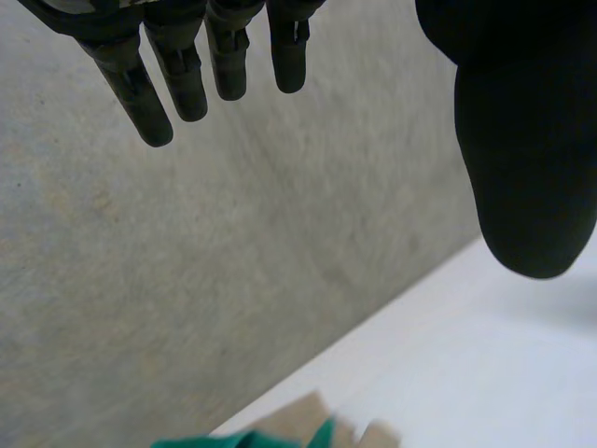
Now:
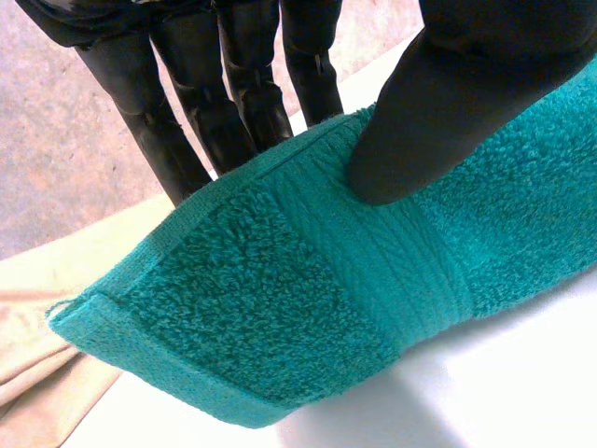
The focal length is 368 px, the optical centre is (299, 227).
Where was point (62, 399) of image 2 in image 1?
out of view
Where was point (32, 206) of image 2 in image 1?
[138, 394]
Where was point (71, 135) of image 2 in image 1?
[189, 320]
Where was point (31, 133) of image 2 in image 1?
[154, 318]
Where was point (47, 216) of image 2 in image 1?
[150, 405]
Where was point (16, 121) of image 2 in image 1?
[143, 307]
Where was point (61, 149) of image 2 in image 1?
[177, 334]
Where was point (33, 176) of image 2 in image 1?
[146, 362]
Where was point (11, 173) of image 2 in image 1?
[127, 358]
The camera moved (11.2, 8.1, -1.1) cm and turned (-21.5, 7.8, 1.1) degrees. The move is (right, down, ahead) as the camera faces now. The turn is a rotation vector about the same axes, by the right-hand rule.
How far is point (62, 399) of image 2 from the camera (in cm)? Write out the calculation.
In image 1: out of view, so can't triangulate
Estimated depth: about 28.7 cm
